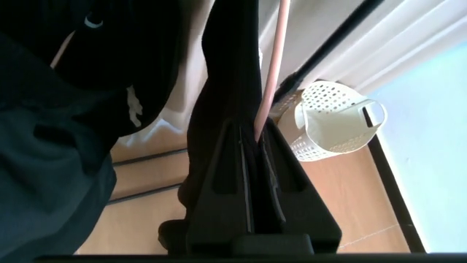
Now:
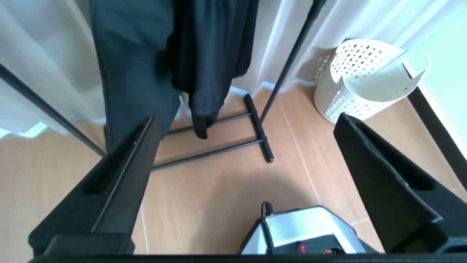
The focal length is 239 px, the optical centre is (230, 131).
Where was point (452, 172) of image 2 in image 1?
[393, 210]
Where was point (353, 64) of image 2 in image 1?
[317, 100]
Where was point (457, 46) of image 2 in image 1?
[410, 95]
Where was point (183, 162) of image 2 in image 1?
[131, 197]
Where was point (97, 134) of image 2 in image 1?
hidden
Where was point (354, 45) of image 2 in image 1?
[321, 85]
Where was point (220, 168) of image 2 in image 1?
[172, 204]
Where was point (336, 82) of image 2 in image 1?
[299, 125]
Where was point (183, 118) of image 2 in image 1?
[135, 145]
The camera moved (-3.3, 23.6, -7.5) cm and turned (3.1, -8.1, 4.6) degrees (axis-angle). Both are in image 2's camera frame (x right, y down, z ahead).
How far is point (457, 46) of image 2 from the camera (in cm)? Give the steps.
Match in image 1: (410, 95)
Lens distortion: small
With the camera's turn undone = (410, 95) rotated by (-3.1, 8.1, -4.6) degrees = (464, 87)
Shift in y = 87 - 46 = 41 px
Pixels from centre = 87 - 131 = -44 px
Depth = (focal length × move down - pixels from centre × move ahead) / shift = (239 × 23.6 - (-44) × (-7.5)) / 41 = (5640.4 - 330) / 41 = 5310.4 / 41 = 129.5 cm
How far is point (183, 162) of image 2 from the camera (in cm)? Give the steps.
Match in image 1: (131, 197)
Lens distortion: small
With the camera's turn undone = (131, 197) rotated by (-3.1, 8.1, -4.6) degrees = (173, 214)
Shift in y = 214 - 162 = 52 px
Pixels from centre = 214 - 131 = 83 px
Depth = (focal length × move down - pixels from centre × move ahead) / shift = (239 × 23.6 - 83 × (-7.5)) / 52 = (5640.4 - (-622.5)) / 52 = 6262.9 / 52 = 120.4 cm
